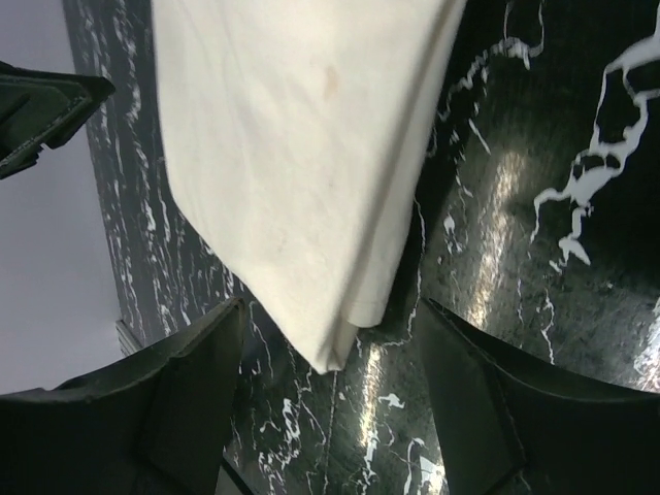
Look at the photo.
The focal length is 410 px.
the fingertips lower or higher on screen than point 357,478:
Higher.
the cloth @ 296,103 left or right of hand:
Left.
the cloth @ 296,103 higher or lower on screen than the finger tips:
Higher.
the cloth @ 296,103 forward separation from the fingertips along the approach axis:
4.8 in.
